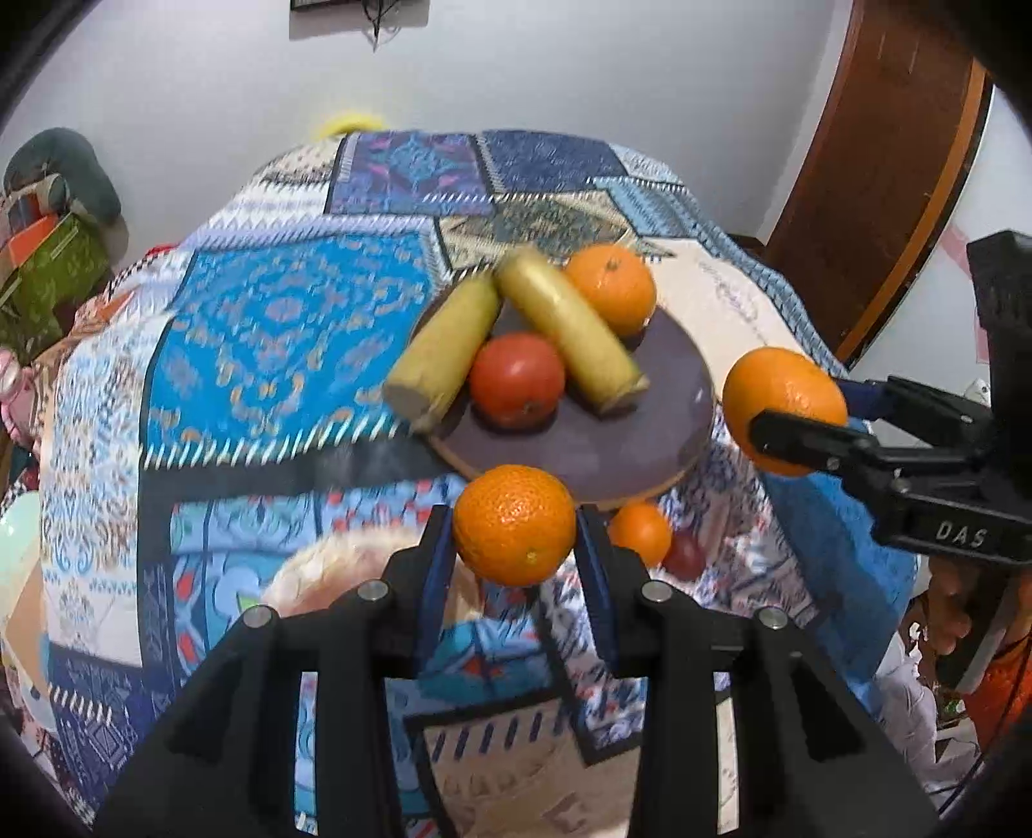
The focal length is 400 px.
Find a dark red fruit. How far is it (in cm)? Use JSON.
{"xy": [685, 555], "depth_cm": 17.3}
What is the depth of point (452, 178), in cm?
45.5
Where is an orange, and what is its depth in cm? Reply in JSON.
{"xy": [611, 289], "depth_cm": 23.3}
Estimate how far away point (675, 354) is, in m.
0.26
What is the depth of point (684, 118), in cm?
118.5
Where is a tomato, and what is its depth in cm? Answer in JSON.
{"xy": [516, 379], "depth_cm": 19.4}
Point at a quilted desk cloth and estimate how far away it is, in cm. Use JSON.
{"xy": [284, 323], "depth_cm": 24.4}
